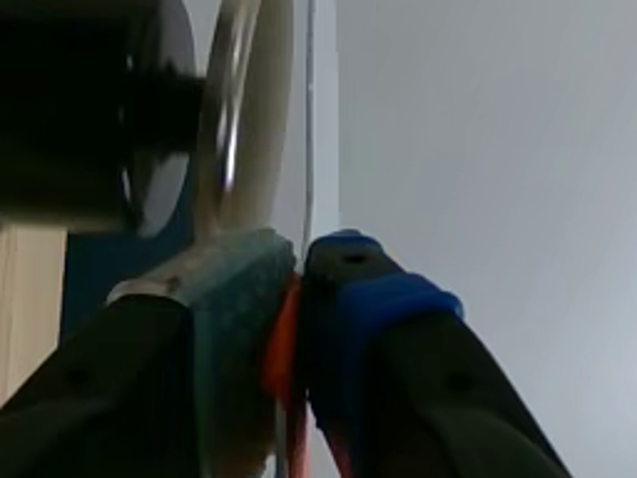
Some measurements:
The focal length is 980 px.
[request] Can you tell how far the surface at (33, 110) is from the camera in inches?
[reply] 5.0 in
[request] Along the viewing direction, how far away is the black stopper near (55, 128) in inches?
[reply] 5.0 in
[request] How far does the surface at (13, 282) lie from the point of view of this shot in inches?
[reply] 18.4 in
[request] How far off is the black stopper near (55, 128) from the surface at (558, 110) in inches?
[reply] 46.6 in
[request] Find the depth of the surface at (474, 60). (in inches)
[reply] 47.0 in
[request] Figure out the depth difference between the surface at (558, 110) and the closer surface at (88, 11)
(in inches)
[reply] 44.1 in
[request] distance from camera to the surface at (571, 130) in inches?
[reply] 50.1 in
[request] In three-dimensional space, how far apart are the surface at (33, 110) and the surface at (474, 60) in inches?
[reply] 43.7 in
